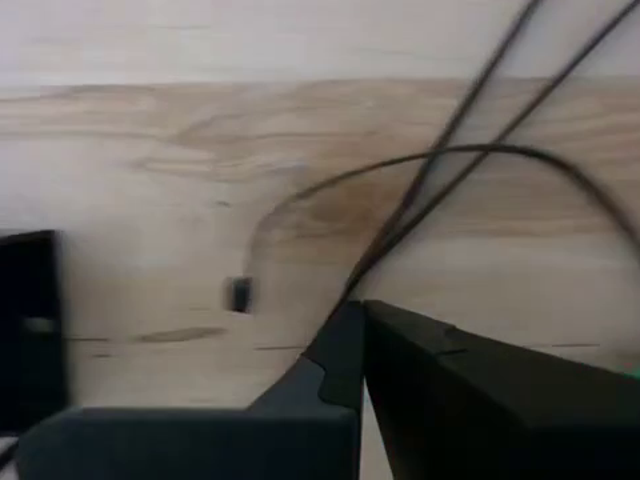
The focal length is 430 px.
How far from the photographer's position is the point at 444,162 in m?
0.108

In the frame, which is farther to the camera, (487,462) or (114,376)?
(114,376)

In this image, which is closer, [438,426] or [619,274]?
[438,426]

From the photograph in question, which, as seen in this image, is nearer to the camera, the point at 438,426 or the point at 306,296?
the point at 438,426

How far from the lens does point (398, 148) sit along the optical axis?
4.26 inches

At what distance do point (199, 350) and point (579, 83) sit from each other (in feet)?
0.391

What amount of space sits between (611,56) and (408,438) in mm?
100

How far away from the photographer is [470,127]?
10.7 centimetres

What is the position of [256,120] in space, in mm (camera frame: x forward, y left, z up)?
(108, 16, 30)

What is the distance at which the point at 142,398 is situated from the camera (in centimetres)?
12.1

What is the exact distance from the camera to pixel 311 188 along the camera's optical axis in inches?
4.35

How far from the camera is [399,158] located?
10.9cm

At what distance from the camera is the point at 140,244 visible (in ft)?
0.374

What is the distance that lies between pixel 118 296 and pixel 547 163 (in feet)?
0.385

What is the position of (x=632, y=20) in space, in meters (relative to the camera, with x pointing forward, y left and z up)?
(0.102, -0.075, 0.052)

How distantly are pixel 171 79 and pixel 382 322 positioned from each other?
7.8 centimetres

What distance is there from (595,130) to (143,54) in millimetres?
114

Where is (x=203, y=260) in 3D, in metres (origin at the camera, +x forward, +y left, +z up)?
(0.114, 0.031, -0.005)

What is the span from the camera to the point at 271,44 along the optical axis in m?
0.105

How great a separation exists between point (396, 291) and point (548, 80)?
64 millimetres

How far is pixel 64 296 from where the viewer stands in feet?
0.383
